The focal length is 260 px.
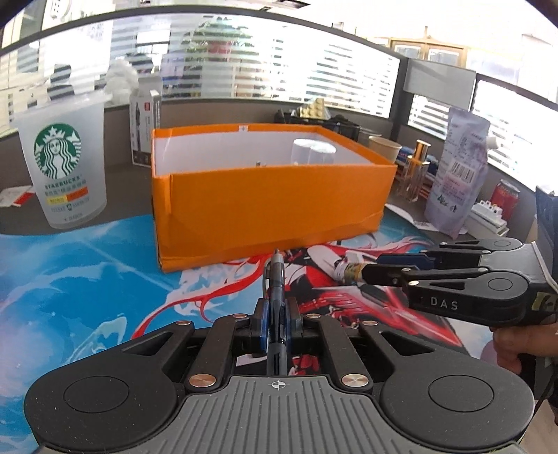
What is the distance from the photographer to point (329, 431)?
43 millimetres

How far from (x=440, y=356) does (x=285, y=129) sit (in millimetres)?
422

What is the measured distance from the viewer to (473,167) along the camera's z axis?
0.33m

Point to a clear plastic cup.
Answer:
[312,150]

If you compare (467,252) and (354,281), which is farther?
(354,281)

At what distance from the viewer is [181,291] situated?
0.23 metres

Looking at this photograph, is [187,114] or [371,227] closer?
[371,227]

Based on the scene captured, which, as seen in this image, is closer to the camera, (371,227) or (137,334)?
(137,334)

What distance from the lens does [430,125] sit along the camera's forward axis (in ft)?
2.00

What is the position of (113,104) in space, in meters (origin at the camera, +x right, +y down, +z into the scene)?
(-0.348, -0.285, 0.408)

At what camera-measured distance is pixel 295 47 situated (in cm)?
48.6

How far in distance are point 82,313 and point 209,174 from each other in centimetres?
17.7

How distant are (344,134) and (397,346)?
1.842 ft

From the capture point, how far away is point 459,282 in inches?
5.83

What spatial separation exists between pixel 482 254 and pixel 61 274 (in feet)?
1.38

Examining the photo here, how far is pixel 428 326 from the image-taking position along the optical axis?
22.8 cm

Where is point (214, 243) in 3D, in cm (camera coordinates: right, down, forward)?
(-6.4, 0.2, 24.8)

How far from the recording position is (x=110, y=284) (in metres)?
0.22

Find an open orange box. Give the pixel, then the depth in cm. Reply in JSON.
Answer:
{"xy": [265, 203], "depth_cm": 24.6}

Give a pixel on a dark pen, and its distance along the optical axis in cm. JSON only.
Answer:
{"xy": [276, 290], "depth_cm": 13.2}
